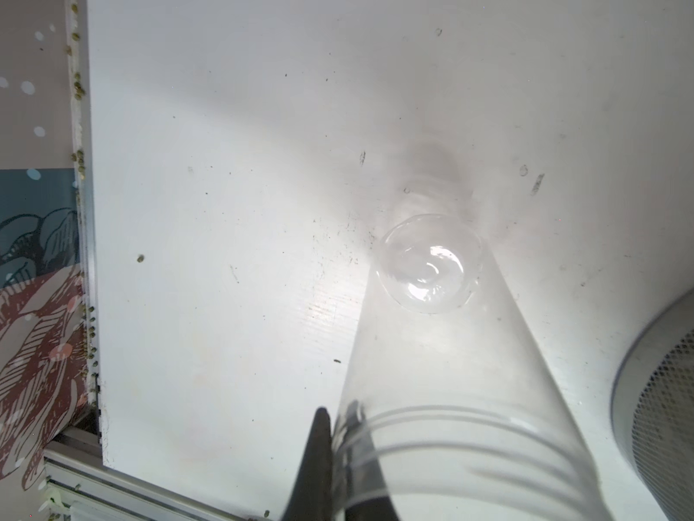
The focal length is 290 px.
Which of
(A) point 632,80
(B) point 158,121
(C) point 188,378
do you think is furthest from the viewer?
(C) point 188,378

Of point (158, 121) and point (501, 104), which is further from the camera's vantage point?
point (158, 121)

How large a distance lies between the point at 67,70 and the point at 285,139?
209 mm

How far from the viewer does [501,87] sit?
160 mm

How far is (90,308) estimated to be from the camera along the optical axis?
292 mm

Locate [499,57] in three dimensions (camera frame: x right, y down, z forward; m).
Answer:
(0.079, -0.099, 0.156)

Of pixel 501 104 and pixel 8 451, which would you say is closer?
pixel 501 104

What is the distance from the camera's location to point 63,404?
304 mm

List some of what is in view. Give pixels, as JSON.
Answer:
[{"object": "short clear jar", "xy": [428, 265]}]

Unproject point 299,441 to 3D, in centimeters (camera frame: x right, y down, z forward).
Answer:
(-4.1, 14.3, 24.8)

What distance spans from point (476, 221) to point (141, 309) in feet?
0.838

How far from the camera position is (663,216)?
6.71 inches

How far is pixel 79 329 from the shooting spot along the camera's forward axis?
0.297 metres

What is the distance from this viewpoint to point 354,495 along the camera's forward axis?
63mm

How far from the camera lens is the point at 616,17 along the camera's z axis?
0.482 ft

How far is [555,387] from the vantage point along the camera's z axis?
0.206m

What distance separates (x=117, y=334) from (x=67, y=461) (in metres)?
0.183

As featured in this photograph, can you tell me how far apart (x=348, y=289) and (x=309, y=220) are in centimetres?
5.2
